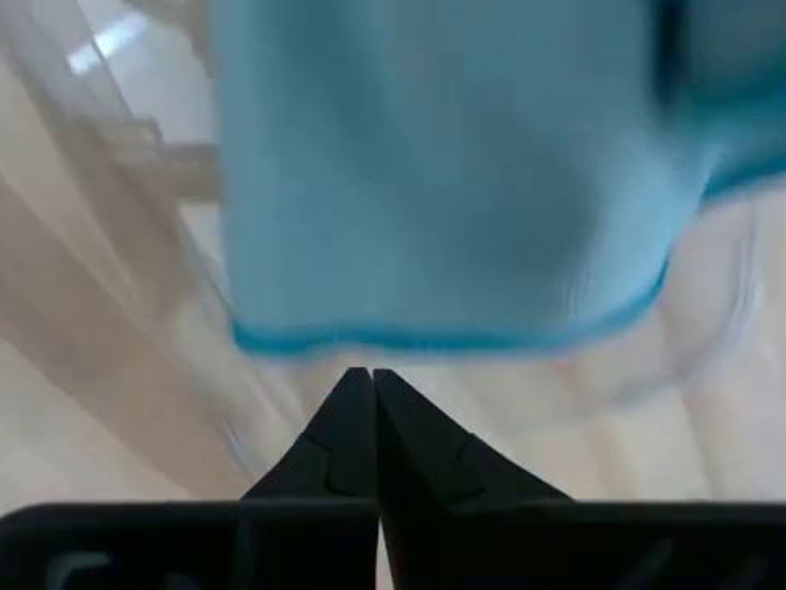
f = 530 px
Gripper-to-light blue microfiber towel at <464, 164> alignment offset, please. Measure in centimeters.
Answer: Shift it 2.0 centimeters right and 4.2 centimeters up.
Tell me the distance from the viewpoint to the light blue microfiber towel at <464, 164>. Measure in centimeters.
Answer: It's about 11.9 centimeters away.
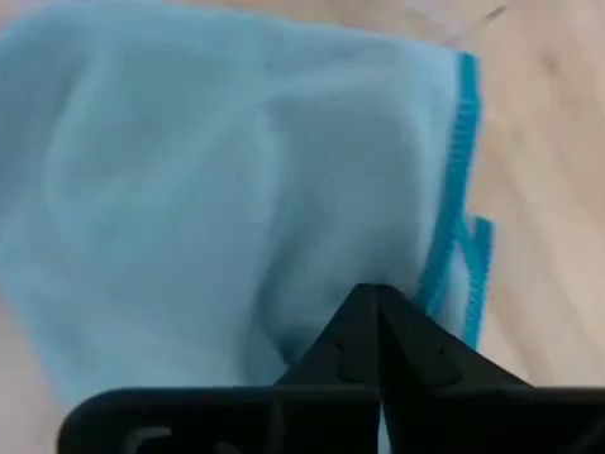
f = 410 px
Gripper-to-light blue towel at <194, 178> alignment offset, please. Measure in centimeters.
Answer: Shift it 5.6 centimeters left and 2.6 centimeters up.
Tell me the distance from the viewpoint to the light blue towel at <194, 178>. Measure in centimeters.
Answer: It's about 12.8 centimeters away.
